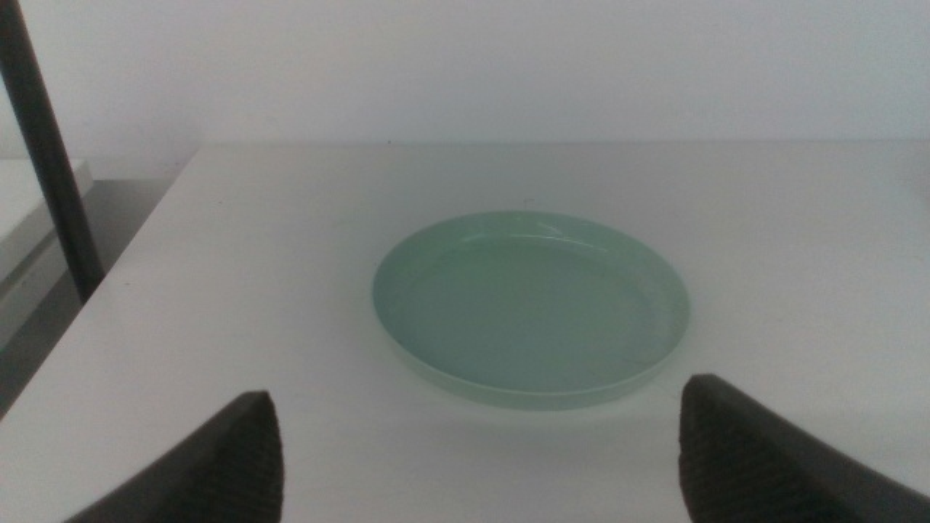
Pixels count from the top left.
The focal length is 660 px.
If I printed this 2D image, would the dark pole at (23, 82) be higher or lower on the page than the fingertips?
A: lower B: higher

B

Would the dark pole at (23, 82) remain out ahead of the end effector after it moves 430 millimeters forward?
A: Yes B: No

B

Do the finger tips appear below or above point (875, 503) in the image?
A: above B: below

A

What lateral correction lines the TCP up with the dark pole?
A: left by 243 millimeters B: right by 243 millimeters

A

